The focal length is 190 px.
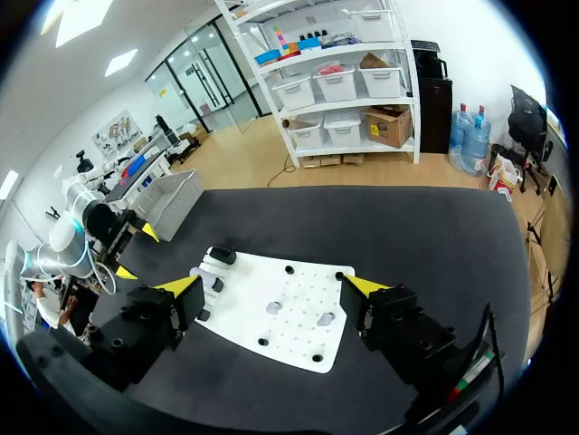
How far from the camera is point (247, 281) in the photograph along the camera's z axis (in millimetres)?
309

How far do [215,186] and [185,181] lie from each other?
5.769 feet

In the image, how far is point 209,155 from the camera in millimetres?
3046

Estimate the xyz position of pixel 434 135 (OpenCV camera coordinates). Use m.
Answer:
(1.340, -0.651, 1.131)

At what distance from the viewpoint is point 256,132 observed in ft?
9.492

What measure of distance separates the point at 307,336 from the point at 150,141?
473.1 centimetres

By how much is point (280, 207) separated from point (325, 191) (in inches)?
4.02

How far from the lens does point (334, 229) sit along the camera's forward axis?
323mm

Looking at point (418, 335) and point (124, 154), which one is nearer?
point (418, 335)

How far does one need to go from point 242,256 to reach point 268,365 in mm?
204

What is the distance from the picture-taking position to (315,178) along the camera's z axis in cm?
163.4

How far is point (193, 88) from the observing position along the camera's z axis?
3308mm

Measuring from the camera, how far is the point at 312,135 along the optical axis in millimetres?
1539

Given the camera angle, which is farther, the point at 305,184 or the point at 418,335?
the point at 305,184

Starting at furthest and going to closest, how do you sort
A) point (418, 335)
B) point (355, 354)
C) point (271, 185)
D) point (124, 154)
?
point (124, 154), point (271, 185), point (355, 354), point (418, 335)

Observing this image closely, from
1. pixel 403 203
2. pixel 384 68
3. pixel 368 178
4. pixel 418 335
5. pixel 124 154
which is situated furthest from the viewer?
pixel 124 154

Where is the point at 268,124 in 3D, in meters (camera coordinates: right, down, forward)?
(-0.169, -1.451, 2.977)

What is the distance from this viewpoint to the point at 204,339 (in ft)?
0.845

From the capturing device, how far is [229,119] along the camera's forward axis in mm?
3794

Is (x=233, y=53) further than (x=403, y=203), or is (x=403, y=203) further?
(x=233, y=53)

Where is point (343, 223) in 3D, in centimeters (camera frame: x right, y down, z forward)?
(11.4, 2.1, 32.4)

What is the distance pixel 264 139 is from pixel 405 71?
2048 millimetres

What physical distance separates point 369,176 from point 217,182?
1.696m
